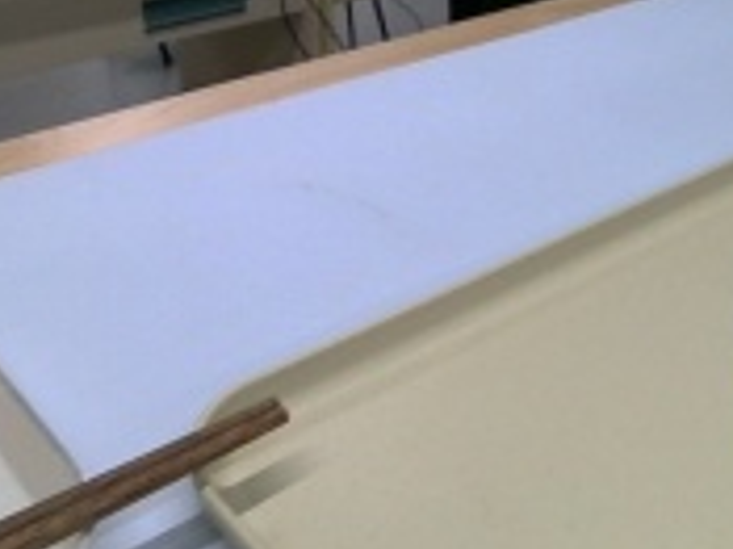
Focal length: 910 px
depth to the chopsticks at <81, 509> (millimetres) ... 201
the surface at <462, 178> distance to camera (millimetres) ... 402
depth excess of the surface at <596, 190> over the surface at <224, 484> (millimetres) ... 161
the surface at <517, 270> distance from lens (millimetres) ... 315
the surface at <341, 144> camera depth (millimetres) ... 433
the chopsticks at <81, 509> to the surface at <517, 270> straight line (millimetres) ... 170
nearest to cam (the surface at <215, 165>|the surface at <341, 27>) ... surface at <215, 165>
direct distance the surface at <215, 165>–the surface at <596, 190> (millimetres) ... 166
